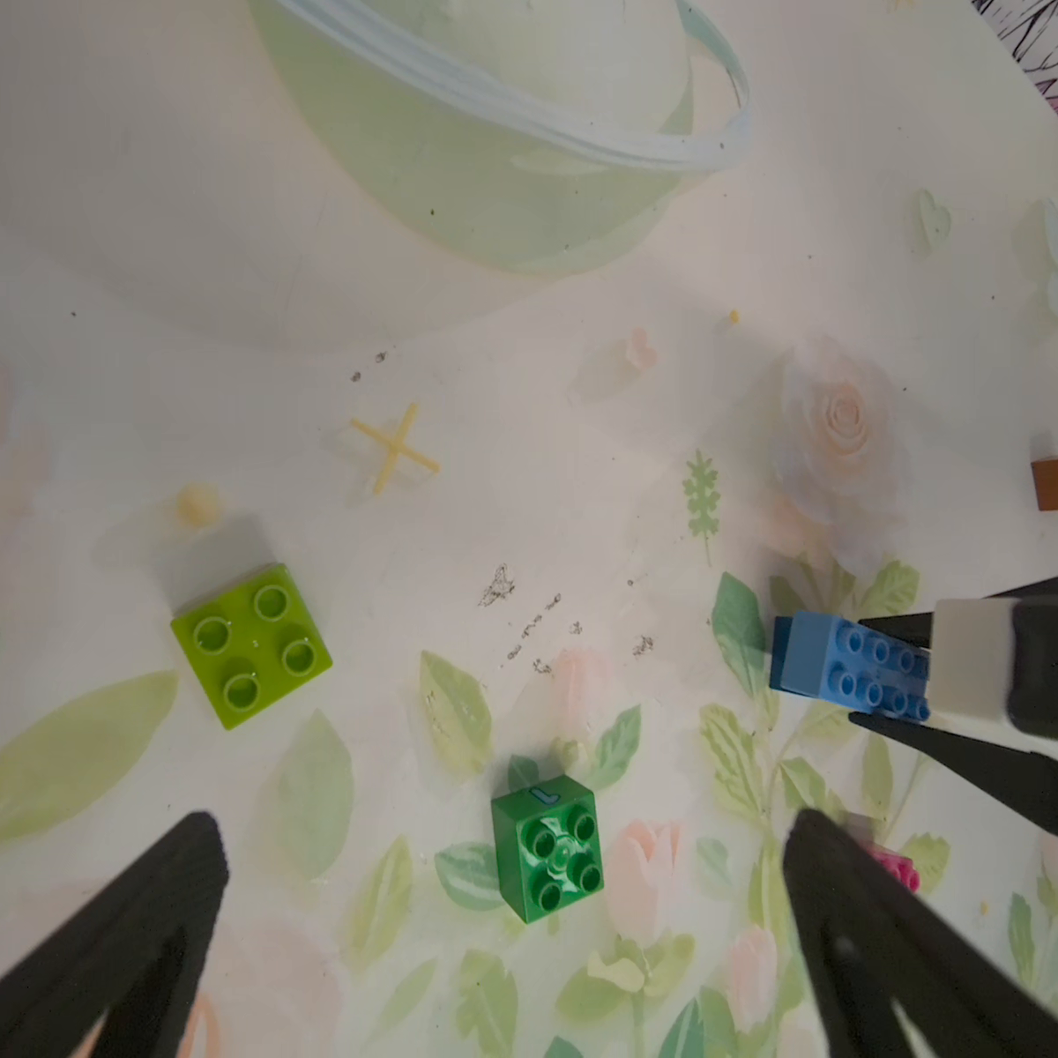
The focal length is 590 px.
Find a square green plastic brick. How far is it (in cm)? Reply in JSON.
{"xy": [249, 637], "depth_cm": 16.3}
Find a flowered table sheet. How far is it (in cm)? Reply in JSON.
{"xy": [48, 288], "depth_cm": 16.4}
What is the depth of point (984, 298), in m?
0.394
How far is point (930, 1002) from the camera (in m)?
0.070
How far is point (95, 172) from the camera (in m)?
0.171
